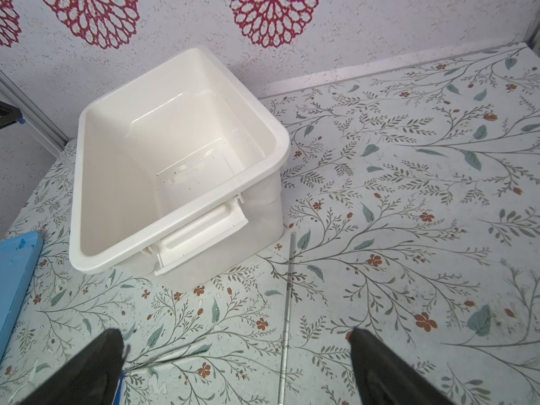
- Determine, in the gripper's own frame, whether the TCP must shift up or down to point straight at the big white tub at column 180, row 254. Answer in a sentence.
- To aim directly at the big white tub at column 180, row 254, the end effector must shift, in its own frame, down.
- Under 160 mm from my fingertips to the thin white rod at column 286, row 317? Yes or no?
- no
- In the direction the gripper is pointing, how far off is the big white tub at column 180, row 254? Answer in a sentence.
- Ignoring sideways offset, the big white tub at column 180, row 254 is ahead of the fingertips along the approach axis by 126 mm.
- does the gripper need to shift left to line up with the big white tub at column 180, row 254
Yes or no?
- yes
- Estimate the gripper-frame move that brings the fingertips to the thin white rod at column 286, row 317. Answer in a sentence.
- The fingertips will meet the thin white rod at column 286, row 317 after a gripper-frame move of 64 mm right, 164 mm down and 147 mm forward.
